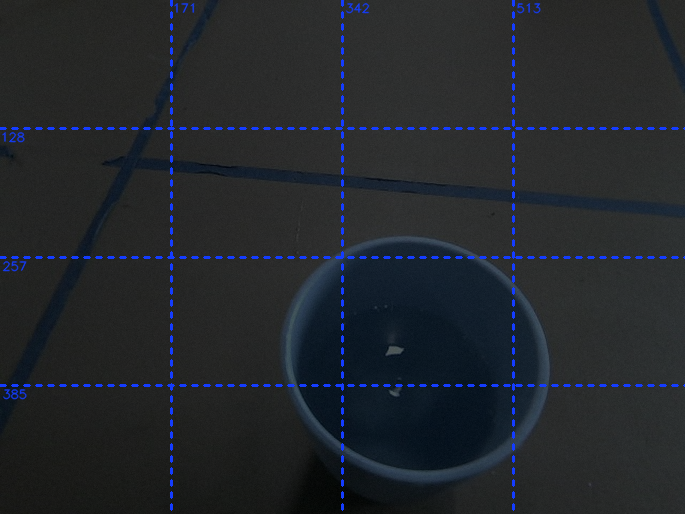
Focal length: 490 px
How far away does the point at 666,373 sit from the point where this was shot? 25.2 centimeters
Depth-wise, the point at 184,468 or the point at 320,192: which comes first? the point at 184,468
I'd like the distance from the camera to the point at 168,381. 24.8 centimeters
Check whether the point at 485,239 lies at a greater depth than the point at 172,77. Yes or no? no
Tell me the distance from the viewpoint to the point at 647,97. 37.7 centimeters
